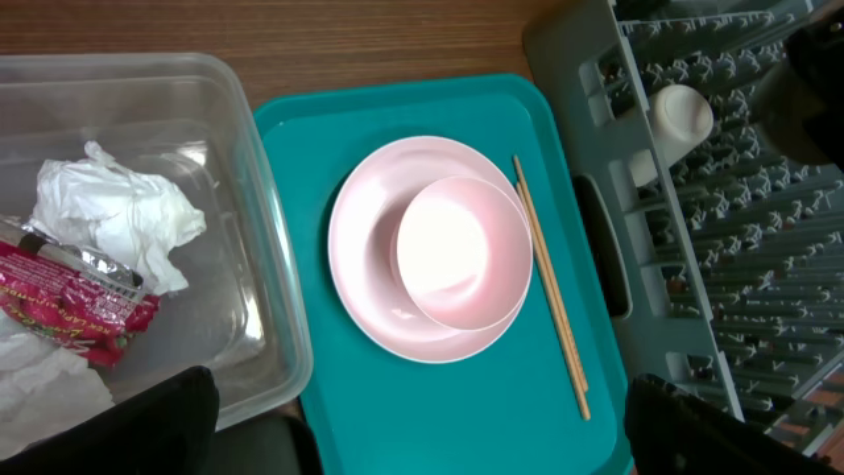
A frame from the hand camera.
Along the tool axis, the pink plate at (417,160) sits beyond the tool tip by 285 millimeters.
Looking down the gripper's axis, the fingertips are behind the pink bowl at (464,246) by 265 millimeters.
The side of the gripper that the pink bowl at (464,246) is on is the right.
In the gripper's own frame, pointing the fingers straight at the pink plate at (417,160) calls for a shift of 5 millimeters to the left and 29 millimeters down.
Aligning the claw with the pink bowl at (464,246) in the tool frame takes 37 millimeters to the right and 100 millimeters down.
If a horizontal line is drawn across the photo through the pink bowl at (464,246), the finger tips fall below it.
